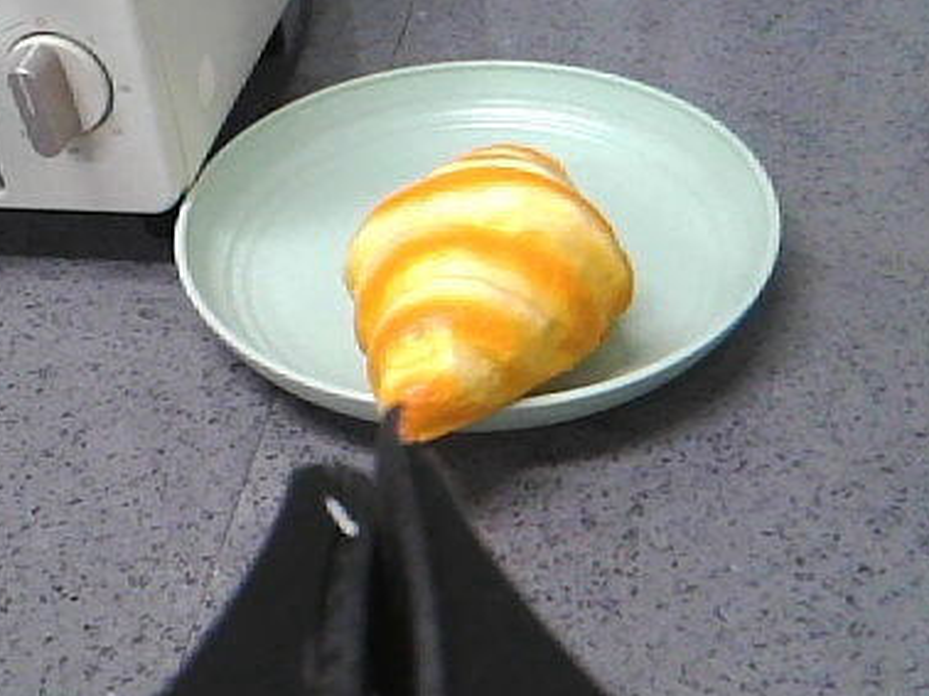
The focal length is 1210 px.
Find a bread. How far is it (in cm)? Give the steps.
Pixel: (487, 274)
Edges: (362, 348), (599, 215)
Size in the image = √((599 - 362)² + (348 - 215)²) = 272 px
Actual size ≈ 7.6 cm
Depth = focal length × actual size / size in the image = 1210 × 7.6 / 272 = 33.8 cm
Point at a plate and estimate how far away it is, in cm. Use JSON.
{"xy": [274, 212], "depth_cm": 43.6}
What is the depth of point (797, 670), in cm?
28.1
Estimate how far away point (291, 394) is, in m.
0.372
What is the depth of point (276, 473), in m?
0.347
